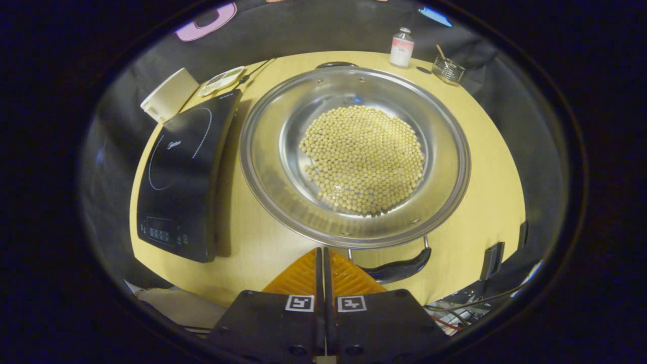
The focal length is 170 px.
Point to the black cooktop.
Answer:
(177,177)

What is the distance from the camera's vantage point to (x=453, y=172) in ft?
0.504

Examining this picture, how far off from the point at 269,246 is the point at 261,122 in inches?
7.06

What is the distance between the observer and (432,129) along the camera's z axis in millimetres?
187

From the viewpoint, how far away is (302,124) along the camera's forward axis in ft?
0.746

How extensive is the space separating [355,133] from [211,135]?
217 millimetres

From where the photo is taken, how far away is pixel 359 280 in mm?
85

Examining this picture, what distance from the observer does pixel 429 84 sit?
299 millimetres

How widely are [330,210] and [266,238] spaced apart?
9.5cm

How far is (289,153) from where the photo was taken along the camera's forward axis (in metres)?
0.212

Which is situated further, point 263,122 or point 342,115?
point 342,115

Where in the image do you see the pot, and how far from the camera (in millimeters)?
(354,156), 213 millimeters

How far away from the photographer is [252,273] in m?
0.174

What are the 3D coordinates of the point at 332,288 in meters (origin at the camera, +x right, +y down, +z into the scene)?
(0.005, 0.069, 0.078)

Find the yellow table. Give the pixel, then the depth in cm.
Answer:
(252,247), 18.7 cm

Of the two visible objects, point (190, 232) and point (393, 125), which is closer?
point (190, 232)

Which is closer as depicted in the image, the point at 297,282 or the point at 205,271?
the point at 297,282

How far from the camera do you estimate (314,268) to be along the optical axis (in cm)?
10.2

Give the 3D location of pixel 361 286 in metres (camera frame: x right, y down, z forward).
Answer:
(0.022, 0.069, 0.079)

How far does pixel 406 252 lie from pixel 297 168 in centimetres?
18.8
